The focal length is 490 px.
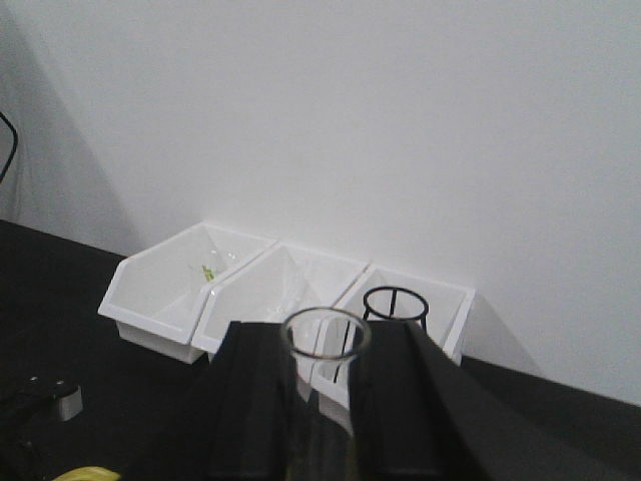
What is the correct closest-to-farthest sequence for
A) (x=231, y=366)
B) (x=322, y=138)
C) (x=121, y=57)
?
(x=231, y=366) → (x=322, y=138) → (x=121, y=57)

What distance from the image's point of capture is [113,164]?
0.933 m

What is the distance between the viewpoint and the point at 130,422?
23.18 inches

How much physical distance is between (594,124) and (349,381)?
599 millimetres

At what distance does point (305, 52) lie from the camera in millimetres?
705

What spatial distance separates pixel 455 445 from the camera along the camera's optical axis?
7.7 centimetres

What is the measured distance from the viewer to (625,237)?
60.7 centimetres

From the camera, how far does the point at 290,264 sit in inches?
31.88

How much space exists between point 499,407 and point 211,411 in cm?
5.0

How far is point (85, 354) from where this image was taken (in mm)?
703

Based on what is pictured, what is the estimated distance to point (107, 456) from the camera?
1.781ft

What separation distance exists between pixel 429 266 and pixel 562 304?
0.179m

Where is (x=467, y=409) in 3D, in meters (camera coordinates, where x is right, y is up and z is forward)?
(0.024, -0.030, 0.084)

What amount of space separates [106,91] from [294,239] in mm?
433

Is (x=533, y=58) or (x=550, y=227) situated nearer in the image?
(x=533, y=58)

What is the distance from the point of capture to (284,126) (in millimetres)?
755

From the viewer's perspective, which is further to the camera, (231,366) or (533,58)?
(533,58)

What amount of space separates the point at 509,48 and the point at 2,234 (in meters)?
1.048

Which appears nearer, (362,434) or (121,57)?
(362,434)

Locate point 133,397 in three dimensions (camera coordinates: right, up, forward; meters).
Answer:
(-0.236, -0.213, 0.628)

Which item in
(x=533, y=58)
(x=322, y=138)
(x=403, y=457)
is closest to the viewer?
(x=403, y=457)

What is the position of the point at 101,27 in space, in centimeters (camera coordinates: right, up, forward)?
(-37.2, 34.0, 84.3)

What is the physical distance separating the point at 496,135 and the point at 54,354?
2.194ft
